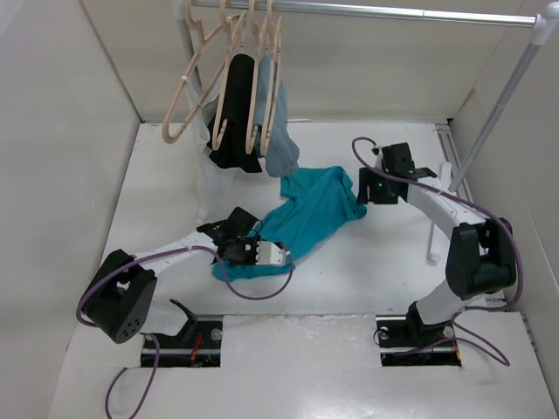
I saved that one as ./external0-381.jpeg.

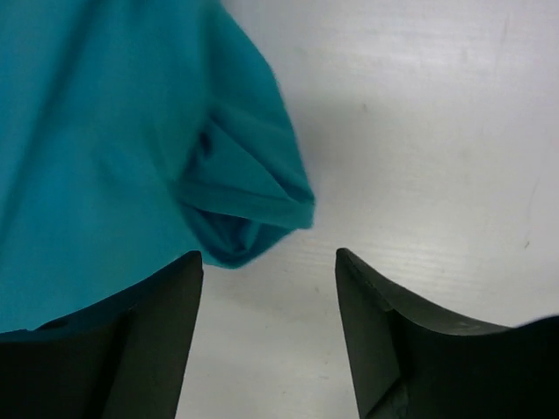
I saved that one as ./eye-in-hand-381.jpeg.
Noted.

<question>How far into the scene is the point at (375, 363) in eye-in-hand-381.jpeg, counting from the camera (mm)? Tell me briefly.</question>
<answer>The camera is 83 millimeters from the point at (375, 363) in eye-in-hand-381.jpeg.</answer>
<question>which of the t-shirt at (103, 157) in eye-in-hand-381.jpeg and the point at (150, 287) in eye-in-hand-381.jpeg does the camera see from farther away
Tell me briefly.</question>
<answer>The t-shirt at (103, 157) in eye-in-hand-381.jpeg lies farther out.</answer>
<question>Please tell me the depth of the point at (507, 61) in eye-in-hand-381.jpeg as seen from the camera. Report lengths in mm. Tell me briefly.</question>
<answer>It's roughly 173 millimeters from the lens.</answer>
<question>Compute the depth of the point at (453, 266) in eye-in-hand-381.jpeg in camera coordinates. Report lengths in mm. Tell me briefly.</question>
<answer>About 212 millimeters from the camera.</answer>
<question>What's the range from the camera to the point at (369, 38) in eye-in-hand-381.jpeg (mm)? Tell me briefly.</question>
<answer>It's about 181 millimeters away.</answer>
